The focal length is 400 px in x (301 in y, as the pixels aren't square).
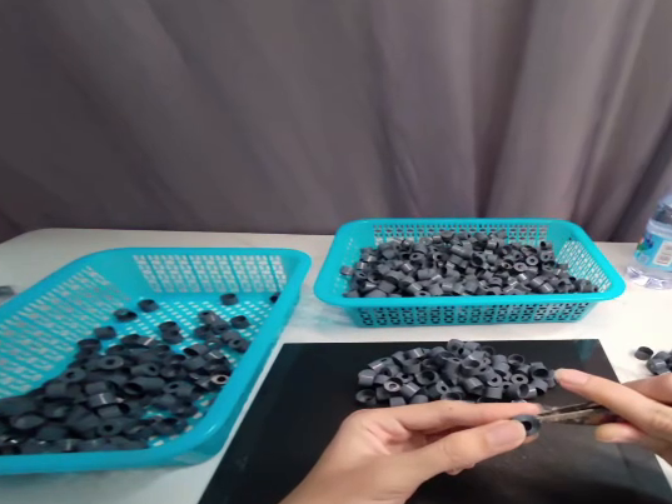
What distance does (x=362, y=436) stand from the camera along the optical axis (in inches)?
7.21

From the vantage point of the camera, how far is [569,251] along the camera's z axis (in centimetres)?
41.6

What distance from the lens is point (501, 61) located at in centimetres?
43.0

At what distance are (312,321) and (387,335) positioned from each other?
85 mm

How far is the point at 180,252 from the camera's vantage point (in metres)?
0.474

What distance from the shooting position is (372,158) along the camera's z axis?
523 millimetres

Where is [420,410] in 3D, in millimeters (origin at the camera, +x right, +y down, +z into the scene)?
(37, 103, 182)

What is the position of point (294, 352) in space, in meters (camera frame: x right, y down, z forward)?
(-0.037, 0.116, 0.365)

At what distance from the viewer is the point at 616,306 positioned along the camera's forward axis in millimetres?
355

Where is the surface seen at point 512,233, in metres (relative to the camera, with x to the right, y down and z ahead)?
(0.206, -0.036, 0.466)

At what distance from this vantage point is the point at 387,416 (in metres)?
0.188

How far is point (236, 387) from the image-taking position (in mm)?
267

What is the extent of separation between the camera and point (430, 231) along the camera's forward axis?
493 millimetres

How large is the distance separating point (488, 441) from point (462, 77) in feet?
1.440
